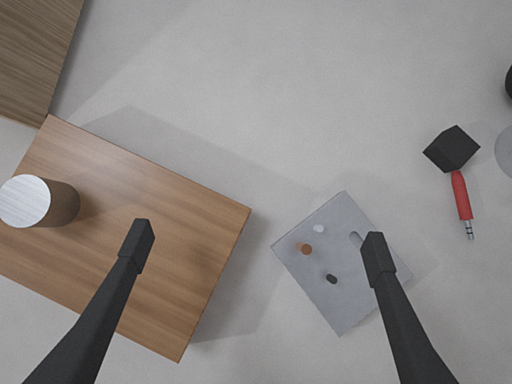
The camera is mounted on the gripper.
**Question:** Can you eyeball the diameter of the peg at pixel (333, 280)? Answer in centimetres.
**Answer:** Approx. 0.5 centimeters.

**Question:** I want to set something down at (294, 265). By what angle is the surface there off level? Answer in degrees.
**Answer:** Approx. 0 degrees.

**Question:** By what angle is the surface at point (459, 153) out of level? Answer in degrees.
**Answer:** Approx. 0 degrees.

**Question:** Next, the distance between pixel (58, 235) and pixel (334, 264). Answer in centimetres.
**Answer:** Approx. 16.9 centimeters.

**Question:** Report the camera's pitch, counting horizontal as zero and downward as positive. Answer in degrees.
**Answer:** Approx. 83 degrees.

